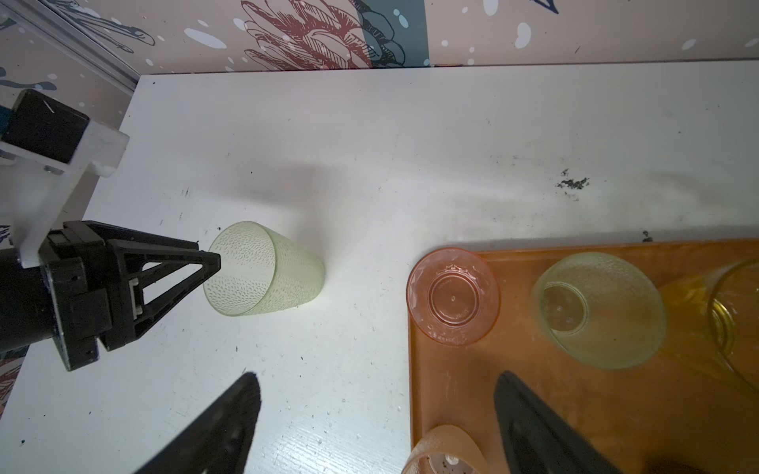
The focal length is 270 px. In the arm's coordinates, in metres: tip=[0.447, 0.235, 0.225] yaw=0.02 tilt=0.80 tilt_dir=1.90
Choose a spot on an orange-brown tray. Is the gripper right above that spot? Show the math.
Orange-brown tray: pixel (652, 413)
Where the gripper would land: (433, 339)
Error right in the image: about 0.178 m
Error up in the image: about -0.053 m
Image right, in the arm's axes = (cos(yaw), sin(yaw)) = (cos(0.02), sin(0.02)) = (1.000, 0.020)
Image up, in the arm's axes = (-sin(yaw), cos(yaw)) = (-0.020, 1.000)
Move = error right * image right + error up * image up = 0.178 * (1.000, 0.020) + (-0.053) * (-0.020, 1.000) = (0.179, -0.049) m
Target = tip + move = (0.447, 0.235) + (0.179, -0.049) = (0.626, 0.186) m
Length of the move = sqrt(0.179^2 + (-0.049)^2) = 0.186 m
Lined up (within 0.02 m)? 0.186 >= 0.02, so no
